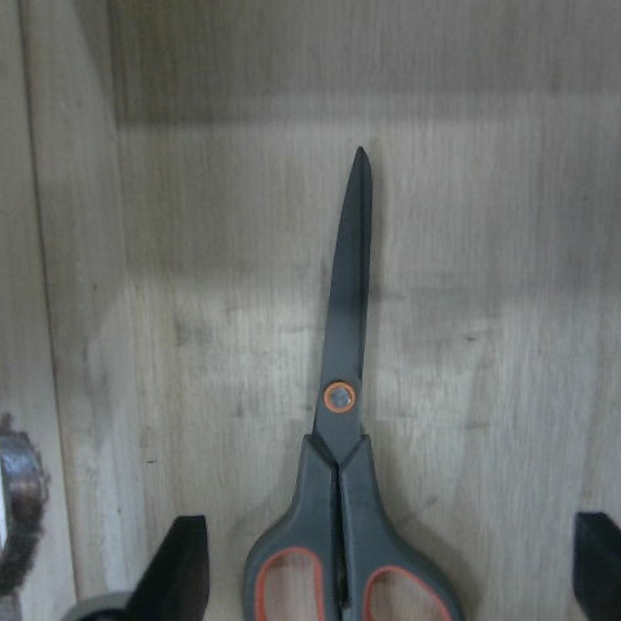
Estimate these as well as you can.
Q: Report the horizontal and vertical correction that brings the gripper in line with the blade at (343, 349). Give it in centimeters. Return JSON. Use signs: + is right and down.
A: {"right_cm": -1.1, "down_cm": -4.0}
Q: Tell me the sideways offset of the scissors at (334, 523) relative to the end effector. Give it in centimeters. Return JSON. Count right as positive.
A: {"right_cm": -1.4}
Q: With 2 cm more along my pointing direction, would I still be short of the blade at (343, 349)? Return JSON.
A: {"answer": true}
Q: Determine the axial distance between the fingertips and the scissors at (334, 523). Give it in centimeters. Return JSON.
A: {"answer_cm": 4.5}
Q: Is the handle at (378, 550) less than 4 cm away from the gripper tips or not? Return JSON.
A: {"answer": false}
